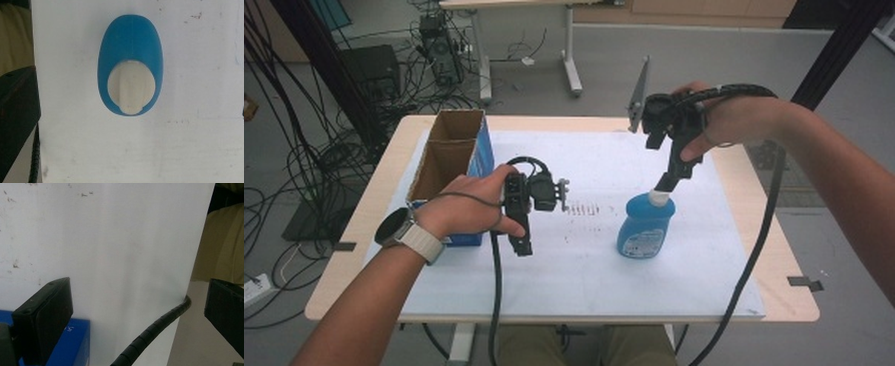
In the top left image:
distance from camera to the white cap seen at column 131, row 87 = 15.0 cm
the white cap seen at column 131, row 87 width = 3.3 cm
